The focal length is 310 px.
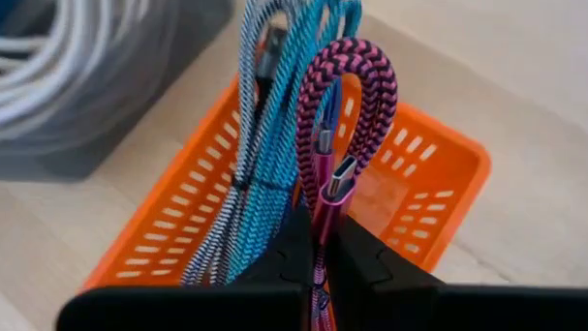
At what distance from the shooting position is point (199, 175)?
0.15 meters

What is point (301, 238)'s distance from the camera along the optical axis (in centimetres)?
8.0

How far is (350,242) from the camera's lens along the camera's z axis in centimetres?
7.8

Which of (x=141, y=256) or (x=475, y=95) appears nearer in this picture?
(x=141, y=256)

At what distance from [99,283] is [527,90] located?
0.815 feet

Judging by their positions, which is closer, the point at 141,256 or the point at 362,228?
the point at 362,228

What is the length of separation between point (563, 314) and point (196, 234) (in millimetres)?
153

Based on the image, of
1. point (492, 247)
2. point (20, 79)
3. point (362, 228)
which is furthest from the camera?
point (492, 247)

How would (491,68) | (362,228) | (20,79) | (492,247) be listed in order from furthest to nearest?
(491,68)
(492,247)
(20,79)
(362,228)

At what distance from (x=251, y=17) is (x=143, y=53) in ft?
0.32

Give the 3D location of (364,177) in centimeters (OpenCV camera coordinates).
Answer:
(4.1, 0.7, 18.5)

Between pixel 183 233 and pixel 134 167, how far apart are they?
0.08m

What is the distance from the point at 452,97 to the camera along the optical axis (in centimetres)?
19.3

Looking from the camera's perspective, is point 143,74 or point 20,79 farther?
point 143,74

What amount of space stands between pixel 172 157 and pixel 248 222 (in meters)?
0.10

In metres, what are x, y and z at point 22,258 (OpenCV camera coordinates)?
(-0.175, 0.060, 0.199)

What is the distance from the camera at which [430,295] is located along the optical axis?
0.04 metres

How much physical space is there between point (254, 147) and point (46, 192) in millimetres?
171

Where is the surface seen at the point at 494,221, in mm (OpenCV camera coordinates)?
(111, 31, 175)

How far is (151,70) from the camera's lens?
20.0cm

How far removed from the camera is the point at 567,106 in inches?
7.25

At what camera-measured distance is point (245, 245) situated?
0.12 meters

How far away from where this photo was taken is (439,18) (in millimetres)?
204
